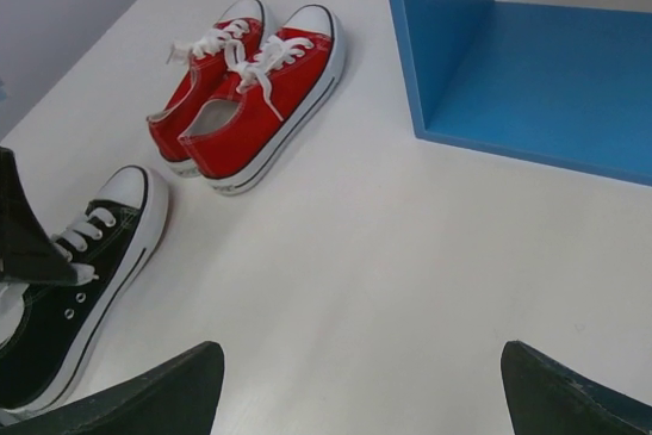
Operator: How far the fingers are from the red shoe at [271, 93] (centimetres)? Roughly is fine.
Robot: 39
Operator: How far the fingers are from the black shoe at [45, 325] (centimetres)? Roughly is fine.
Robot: 37
